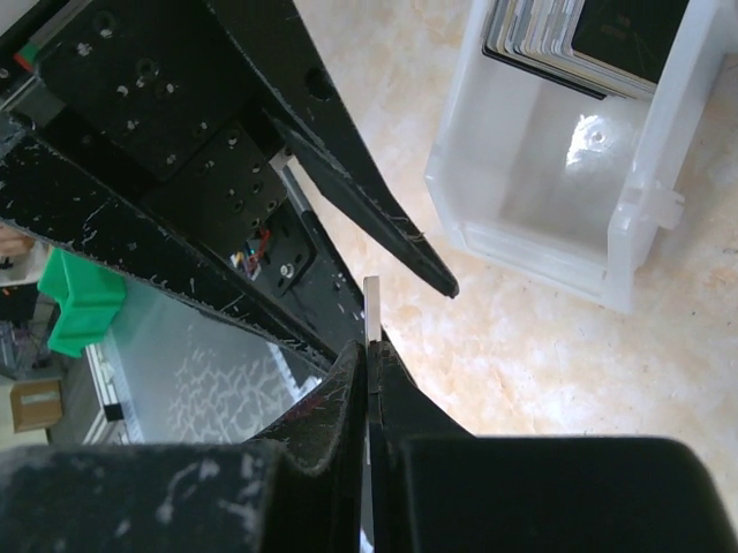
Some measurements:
Compute the depth difference, the spot at <481, 119> minus the spot at <215, 98>. Answer: Roughly 146 mm.
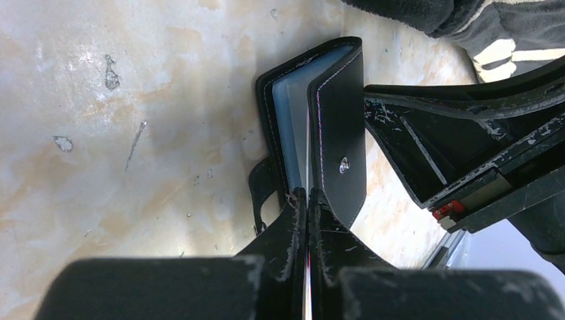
Compute the depth difference, the spot at <530, 254> minus the spot at <53, 103>. Answer: Roughly 567 mm.
